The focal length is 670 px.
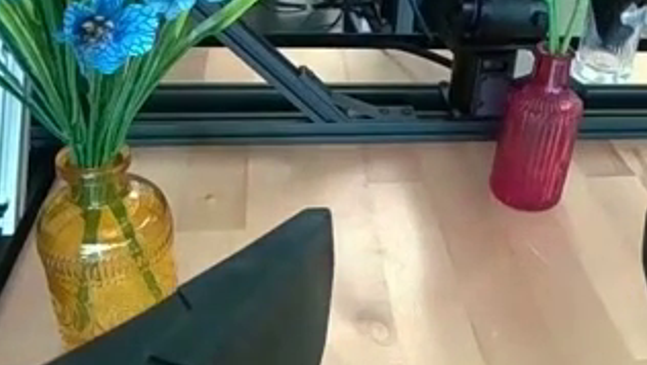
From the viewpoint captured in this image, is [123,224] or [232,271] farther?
[123,224]

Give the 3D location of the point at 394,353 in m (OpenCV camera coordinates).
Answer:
(0.043, 0.100, 0.402)

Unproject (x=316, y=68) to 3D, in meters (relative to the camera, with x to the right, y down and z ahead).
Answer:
(-0.006, -0.119, 0.699)

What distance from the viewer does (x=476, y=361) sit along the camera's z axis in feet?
1.303

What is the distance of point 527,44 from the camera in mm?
531

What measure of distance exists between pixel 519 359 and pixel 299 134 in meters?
0.273

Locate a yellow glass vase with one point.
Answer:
[103, 245]

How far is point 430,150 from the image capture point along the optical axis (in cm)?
58.1

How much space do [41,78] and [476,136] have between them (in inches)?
15.40

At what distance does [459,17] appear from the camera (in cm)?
50.5

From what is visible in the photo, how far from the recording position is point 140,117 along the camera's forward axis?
0.588 meters

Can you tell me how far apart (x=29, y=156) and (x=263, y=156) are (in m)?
0.174

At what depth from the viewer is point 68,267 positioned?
0.356 metres

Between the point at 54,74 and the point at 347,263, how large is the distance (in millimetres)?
236

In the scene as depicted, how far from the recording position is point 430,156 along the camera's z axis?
572mm

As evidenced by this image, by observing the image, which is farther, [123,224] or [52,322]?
[52,322]

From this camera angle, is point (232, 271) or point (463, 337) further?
point (463, 337)

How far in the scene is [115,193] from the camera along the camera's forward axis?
1.141 ft
